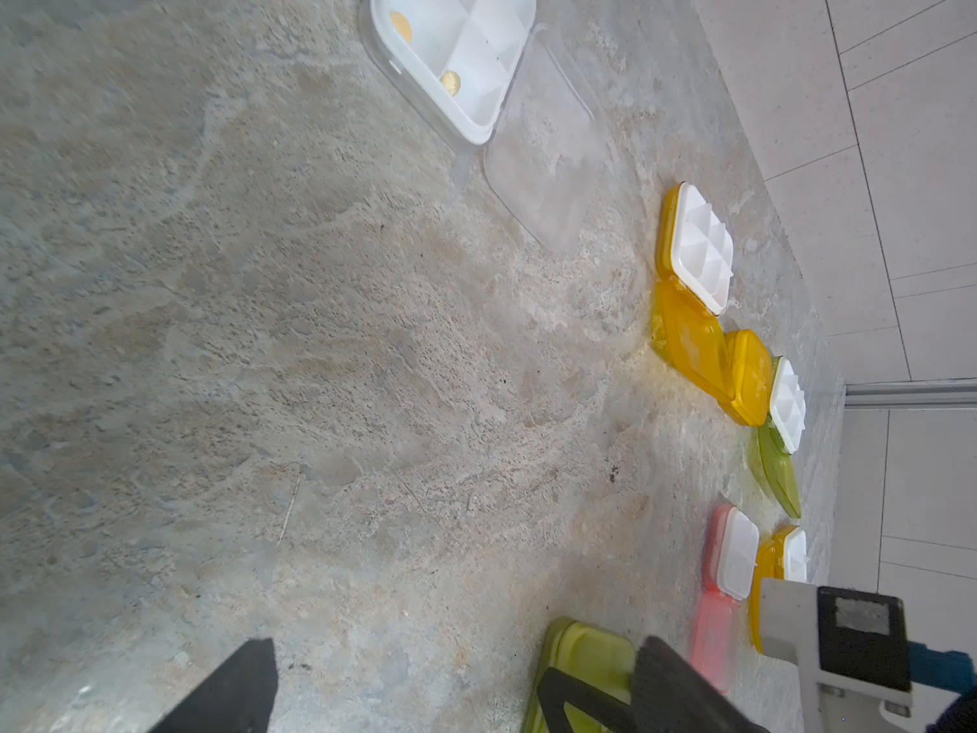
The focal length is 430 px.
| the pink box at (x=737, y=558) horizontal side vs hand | right |
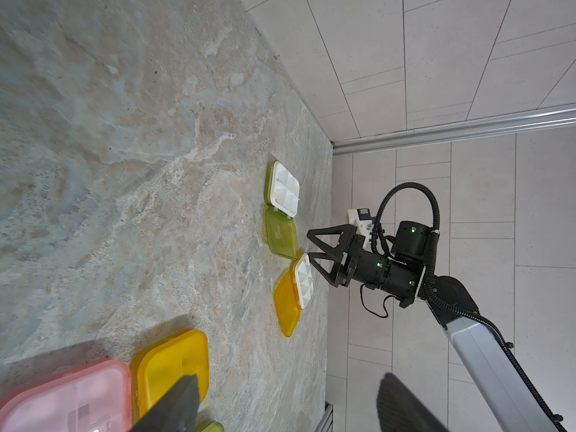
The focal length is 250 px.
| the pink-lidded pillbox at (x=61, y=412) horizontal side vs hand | left |
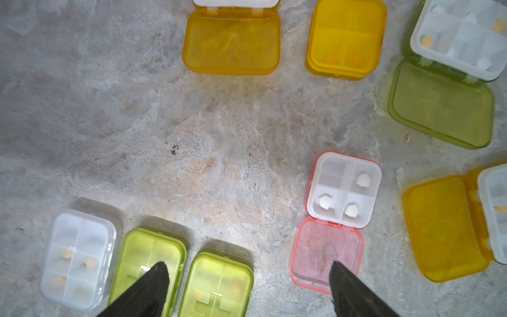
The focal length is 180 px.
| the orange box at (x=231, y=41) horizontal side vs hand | left |
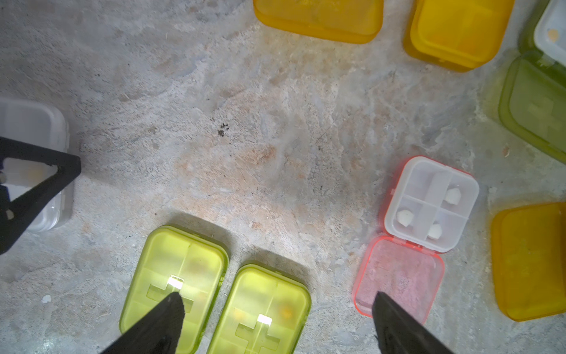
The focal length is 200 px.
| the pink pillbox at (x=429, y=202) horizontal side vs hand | right |
